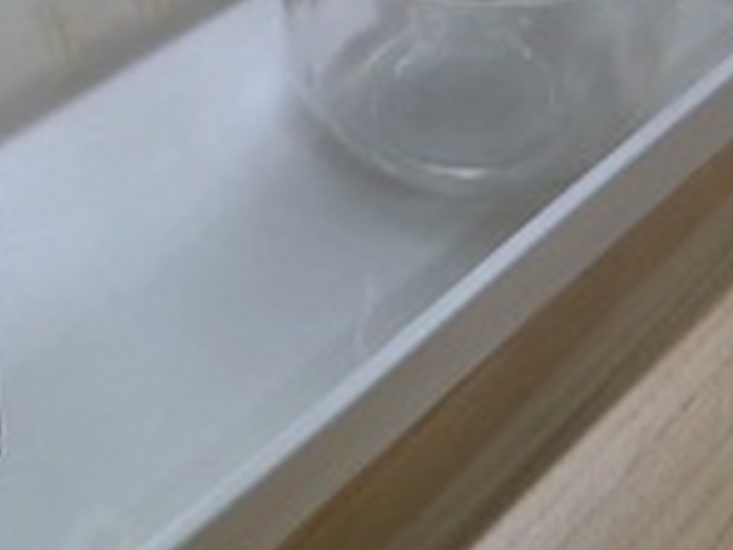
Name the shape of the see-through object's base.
round
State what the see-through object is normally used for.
holding liquids or other contents
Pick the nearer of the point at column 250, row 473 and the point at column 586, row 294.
point at column 250, row 473
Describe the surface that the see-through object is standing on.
It stands on a smooth white surface with a raised edge.
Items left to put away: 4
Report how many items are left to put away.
4 items
